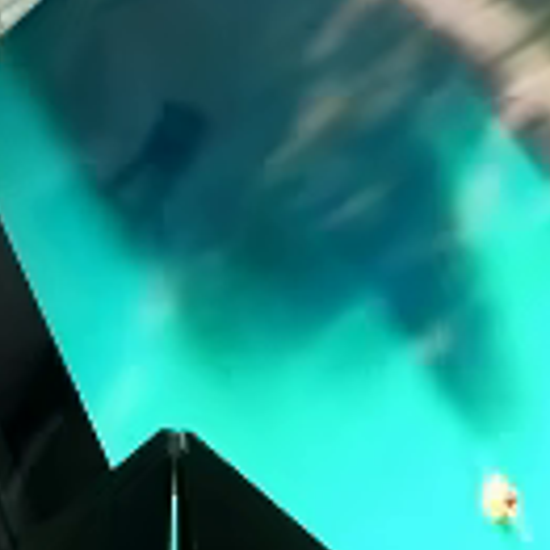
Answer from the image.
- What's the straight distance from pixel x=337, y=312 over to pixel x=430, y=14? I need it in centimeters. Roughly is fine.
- ~15 centimeters
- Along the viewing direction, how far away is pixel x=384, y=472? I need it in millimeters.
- ~387 millimeters
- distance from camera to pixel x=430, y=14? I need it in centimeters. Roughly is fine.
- ~47 centimeters
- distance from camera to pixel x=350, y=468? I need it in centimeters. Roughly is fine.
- ~39 centimeters
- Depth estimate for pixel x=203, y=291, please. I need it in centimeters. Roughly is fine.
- ~44 centimeters
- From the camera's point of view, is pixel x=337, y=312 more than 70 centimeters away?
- no
